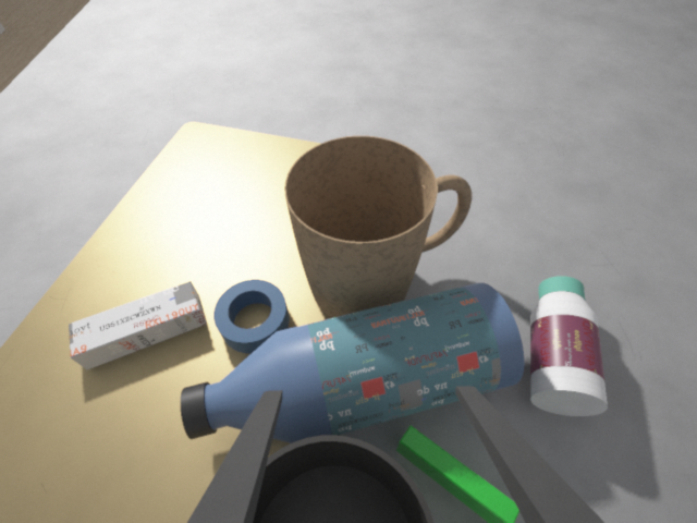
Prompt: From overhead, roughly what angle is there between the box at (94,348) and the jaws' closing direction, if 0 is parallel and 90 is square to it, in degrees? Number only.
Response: 23

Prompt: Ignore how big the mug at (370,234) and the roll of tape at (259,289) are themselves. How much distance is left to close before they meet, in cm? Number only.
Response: 2

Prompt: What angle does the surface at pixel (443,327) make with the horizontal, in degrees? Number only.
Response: 3

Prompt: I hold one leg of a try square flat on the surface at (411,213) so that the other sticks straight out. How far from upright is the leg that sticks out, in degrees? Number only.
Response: 87

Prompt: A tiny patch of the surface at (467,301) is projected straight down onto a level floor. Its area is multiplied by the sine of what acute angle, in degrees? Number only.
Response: 70

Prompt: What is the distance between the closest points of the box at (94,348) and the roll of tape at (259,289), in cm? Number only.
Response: 1

